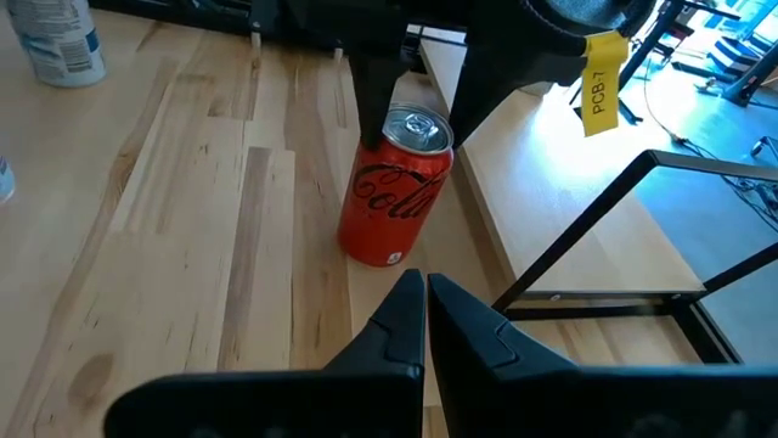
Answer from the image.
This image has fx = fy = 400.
### Tell me how long the red cola can at [401, 170] is, end to end.
a) 0.470m
b) 0.246m
c) 0.129m
d) 0.068m
c

### What width must the gripper clear to close on the red cola can at [401, 170]?
a) 0.094m
b) 0.060m
c) 0.230m
d) 0.147m
b

### Roughly how far is the red cola can at [401, 170] from the white can at [52, 23] in the actual scene?
a) 0.044m
b) 0.326m
c) 0.085m
d) 0.167m
b

